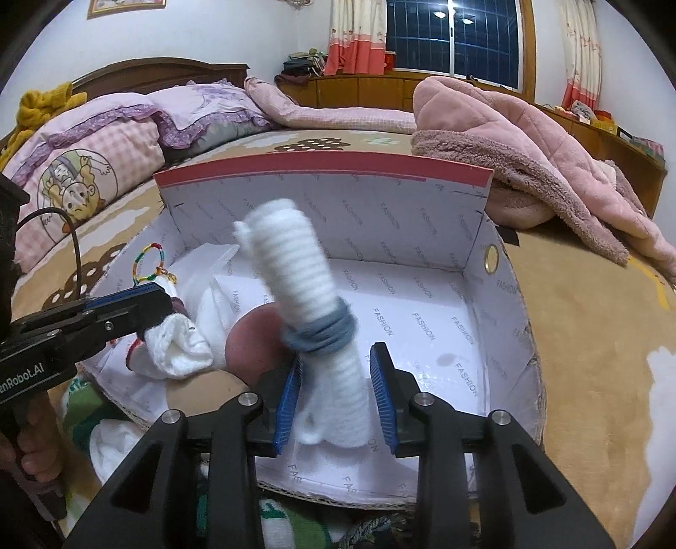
- Give the depth of pixel (x=121, y=324) relative to the camera. Roughly is fine.
- 93 millimeters
- How far apart are the cardboard box at (x=486, y=296) and pixel (x=295, y=76) in real space, point to point? Roughly is fine. If something is missing from the image, reply "NOT_FOUND".
- 2525 millimeters
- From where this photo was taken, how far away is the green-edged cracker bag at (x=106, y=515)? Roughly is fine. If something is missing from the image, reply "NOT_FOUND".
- NOT_FOUND
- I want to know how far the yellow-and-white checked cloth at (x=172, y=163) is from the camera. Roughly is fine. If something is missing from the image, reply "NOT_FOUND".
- NOT_FOUND
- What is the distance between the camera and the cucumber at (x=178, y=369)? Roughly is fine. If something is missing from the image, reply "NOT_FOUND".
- NOT_FOUND
